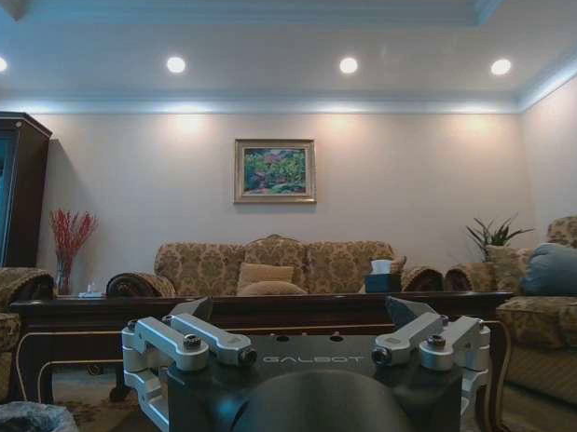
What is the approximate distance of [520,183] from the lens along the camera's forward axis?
3.755 m

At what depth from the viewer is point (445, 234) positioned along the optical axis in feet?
11.768

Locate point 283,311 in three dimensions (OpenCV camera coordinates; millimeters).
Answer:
(-17, 325, 1236)

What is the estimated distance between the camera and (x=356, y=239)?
11.568ft

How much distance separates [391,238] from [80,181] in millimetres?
3070

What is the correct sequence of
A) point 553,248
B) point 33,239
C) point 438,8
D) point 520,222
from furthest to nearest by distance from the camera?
1. point 520,222
2. point 33,239
3. point 438,8
4. point 553,248

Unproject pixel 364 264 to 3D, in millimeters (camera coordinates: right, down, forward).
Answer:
(641, 415, 3091)

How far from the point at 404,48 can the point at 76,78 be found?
119.89 inches

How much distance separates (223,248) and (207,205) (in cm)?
55.8

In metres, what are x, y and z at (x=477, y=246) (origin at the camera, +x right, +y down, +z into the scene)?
(1.849, 0.298, 3.584)

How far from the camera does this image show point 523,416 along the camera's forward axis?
4.913ft

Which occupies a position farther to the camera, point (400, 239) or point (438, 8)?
point (400, 239)

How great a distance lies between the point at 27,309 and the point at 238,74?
288.5 centimetres

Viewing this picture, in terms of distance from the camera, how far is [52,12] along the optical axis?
2692 millimetres

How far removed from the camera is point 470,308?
1.300 metres

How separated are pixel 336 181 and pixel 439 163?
3.551ft

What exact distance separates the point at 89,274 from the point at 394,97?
348.5 centimetres

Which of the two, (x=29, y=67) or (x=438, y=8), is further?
(x=29, y=67)

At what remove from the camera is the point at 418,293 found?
51.09 inches

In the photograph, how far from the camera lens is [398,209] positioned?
3.614m

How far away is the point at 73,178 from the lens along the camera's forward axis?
11.484 ft

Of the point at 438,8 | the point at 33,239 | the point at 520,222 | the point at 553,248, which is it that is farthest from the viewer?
the point at 520,222

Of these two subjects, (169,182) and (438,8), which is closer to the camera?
(438,8)
